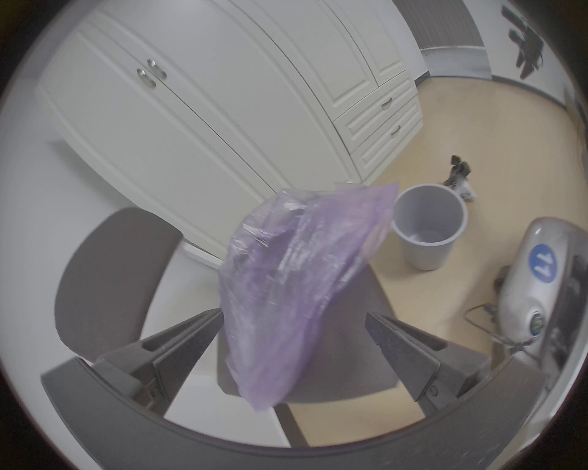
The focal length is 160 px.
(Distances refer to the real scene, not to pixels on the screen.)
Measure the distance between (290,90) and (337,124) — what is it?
0.26 meters

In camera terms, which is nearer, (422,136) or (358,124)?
(358,124)

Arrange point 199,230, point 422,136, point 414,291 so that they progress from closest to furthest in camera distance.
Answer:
point 414,291, point 199,230, point 422,136

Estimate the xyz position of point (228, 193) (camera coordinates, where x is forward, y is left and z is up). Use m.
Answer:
(0.582, 0.256, 0.167)

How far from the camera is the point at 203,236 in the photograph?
0.62 metres

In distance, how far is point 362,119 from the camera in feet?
2.10

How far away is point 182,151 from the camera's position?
439 millimetres

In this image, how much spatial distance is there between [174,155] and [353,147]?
78.3 centimetres

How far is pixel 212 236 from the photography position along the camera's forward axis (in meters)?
0.64

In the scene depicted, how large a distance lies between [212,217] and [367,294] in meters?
0.61

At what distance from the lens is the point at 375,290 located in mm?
184

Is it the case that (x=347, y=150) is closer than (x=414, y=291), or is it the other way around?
(x=414, y=291)

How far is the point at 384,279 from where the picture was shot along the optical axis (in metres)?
0.56

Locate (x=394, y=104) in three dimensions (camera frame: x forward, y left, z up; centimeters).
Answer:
(65.5, -59.0, 76.8)

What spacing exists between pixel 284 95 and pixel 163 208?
629 mm

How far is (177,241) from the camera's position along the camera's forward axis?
1.257ft

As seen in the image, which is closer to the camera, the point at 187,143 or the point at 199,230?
the point at 187,143

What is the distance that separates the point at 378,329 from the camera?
0.08m

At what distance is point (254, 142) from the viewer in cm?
53.1

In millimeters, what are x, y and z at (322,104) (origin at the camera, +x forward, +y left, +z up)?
(547, -121, 557)

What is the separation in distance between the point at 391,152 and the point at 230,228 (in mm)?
1022

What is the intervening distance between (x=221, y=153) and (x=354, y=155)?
627 millimetres

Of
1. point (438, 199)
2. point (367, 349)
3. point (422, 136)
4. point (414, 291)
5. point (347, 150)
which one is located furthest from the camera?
point (422, 136)
